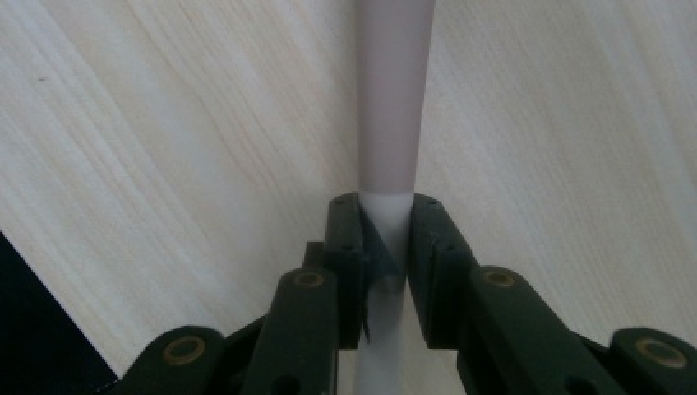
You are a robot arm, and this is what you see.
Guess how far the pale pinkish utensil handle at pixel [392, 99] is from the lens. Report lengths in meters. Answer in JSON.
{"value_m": 0.078}
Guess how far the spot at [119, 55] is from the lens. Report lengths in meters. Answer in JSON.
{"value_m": 0.109}
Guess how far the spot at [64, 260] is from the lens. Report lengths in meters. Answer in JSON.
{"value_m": 0.117}
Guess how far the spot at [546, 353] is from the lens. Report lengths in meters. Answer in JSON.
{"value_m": 0.051}
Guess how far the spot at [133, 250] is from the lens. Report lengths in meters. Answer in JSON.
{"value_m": 0.119}
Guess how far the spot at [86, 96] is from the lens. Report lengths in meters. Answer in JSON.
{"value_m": 0.110}
